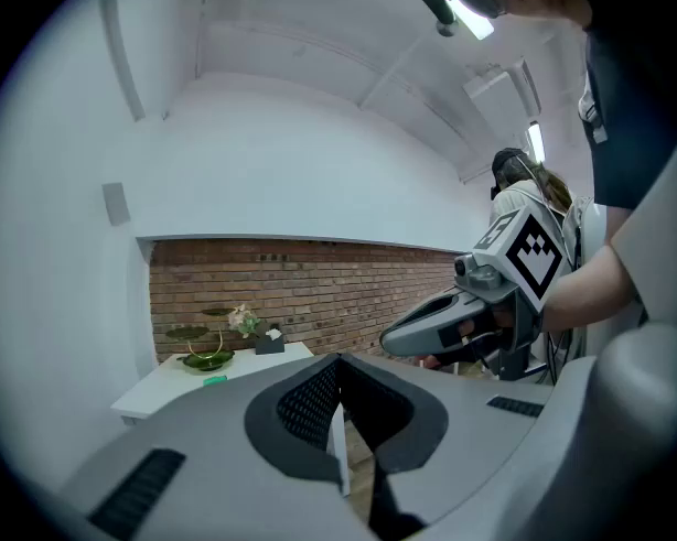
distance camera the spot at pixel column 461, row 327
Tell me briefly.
It's roughly 11.8 cm from the lens.

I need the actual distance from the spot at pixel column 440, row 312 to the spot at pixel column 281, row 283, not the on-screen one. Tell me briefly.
approx 101.1 cm

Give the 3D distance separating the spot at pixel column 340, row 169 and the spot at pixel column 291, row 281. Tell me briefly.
My estimate is 93.9 cm.

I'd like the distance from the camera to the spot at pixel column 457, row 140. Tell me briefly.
Roughly 201.3 cm.

